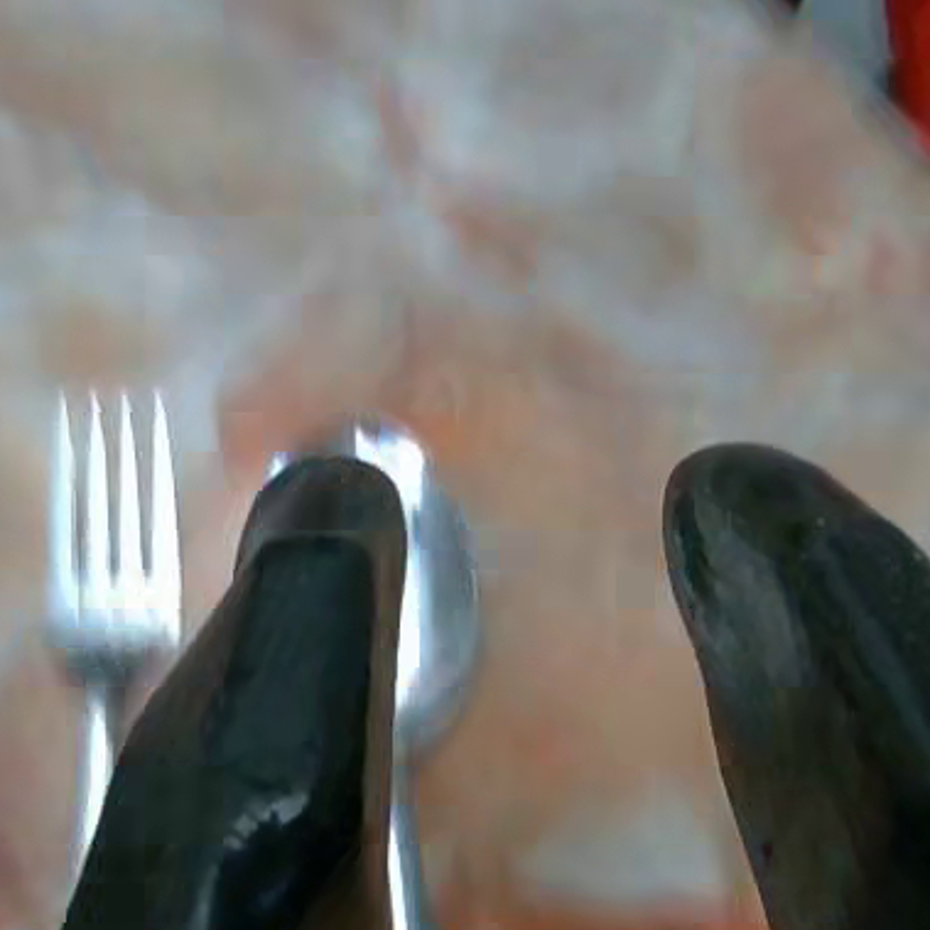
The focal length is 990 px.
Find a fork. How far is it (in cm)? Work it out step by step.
Location: (116, 595)
Edges: (47, 629), (180, 629)
Size in the image = 180 - 47 = 133 px
Physical size ~ 2.0 cm
Depth = focal length * physical size / size in the image = 990 * 2.0 / 133 = 14.9 cm
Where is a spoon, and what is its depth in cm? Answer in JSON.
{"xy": [438, 636], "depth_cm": 15.5}
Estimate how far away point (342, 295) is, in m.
0.210
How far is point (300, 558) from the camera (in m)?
0.072
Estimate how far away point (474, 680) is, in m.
0.151
